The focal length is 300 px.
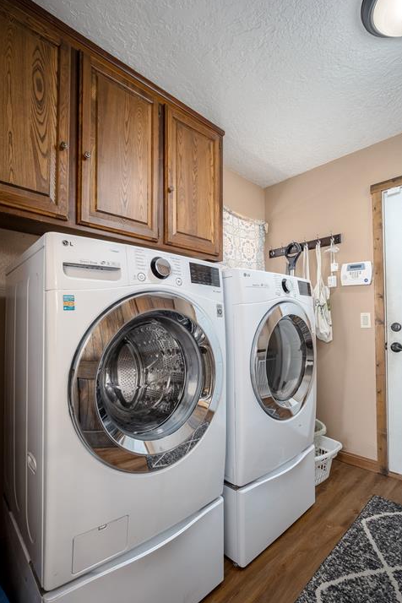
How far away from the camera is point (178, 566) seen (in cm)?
108

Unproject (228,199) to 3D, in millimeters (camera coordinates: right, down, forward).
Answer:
(240, -892, 2630)

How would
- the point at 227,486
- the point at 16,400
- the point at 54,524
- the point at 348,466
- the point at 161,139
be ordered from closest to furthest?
the point at 54,524, the point at 16,400, the point at 227,486, the point at 161,139, the point at 348,466

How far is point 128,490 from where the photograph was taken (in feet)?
3.06

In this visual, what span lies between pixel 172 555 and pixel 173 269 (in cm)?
104

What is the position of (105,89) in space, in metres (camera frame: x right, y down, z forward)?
(-0.44, -0.98, 1.40)

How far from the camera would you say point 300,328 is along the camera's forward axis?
171cm

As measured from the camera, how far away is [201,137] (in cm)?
186

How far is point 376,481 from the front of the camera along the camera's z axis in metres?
2.06

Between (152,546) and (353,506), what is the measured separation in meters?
1.41

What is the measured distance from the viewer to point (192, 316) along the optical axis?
114 centimetres

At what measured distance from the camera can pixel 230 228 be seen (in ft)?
8.50

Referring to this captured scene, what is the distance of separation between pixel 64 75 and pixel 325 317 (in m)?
2.21

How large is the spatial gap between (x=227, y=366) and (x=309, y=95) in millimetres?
1654

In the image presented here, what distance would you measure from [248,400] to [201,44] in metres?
1.69

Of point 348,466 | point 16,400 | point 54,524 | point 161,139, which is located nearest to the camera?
point 54,524

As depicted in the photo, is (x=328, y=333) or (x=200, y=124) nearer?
(x=200, y=124)

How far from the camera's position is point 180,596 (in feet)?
3.58

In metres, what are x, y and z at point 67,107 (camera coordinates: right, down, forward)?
(-0.56, -0.81, 1.25)

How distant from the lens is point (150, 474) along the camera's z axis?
3.23ft

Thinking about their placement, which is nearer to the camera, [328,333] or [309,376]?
[309,376]

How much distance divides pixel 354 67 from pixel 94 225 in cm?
158

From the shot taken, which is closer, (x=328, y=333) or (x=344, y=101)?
(x=344, y=101)
